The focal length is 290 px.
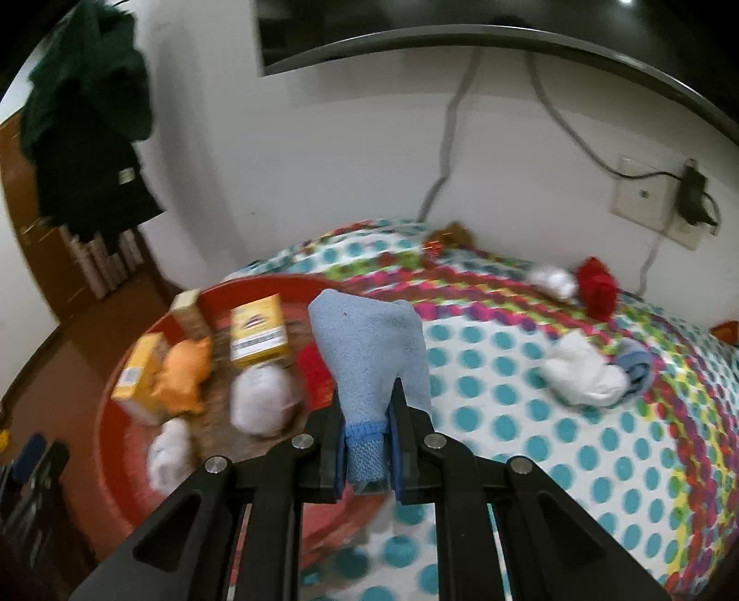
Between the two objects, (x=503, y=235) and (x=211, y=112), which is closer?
(x=503, y=235)

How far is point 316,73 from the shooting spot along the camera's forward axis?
13.93 inches

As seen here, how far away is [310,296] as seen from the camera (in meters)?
0.332

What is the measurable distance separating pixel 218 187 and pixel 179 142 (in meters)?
0.262

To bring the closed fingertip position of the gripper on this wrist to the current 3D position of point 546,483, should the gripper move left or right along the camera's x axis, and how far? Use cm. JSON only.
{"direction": "right", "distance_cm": 4.5}

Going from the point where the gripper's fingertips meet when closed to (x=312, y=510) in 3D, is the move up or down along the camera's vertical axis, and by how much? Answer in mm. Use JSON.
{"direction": "down", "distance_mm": 103}

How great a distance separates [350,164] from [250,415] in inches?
16.90

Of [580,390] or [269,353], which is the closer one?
[580,390]

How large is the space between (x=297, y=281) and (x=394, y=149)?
0.261 meters

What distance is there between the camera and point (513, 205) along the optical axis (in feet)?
1.157

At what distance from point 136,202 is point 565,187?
3.273 ft

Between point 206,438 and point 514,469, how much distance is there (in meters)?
0.251

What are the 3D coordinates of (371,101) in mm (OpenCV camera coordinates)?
(6, -332, 354)

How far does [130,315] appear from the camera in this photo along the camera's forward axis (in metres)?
1.460

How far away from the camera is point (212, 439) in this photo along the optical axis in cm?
21.1

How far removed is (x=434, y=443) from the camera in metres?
0.075

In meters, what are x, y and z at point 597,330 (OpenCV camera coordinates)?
(0.280, 0.020, 0.264)

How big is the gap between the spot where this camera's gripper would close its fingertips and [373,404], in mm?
40

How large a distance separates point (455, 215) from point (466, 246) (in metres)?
0.053

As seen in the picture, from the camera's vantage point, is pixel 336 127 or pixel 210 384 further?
pixel 336 127

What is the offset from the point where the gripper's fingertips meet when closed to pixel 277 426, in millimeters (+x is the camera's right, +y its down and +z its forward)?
(-72, 52, 74)

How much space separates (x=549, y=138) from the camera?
10.31 inches

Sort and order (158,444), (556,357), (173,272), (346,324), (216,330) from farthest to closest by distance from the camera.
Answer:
(173,272)
(216,330)
(556,357)
(158,444)
(346,324)

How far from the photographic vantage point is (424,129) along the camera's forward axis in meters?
0.348

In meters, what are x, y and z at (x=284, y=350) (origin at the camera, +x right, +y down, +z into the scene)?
(-0.078, 0.034, 0.258)

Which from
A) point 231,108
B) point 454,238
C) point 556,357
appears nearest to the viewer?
point 556,357

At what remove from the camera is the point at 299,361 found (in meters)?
0.243
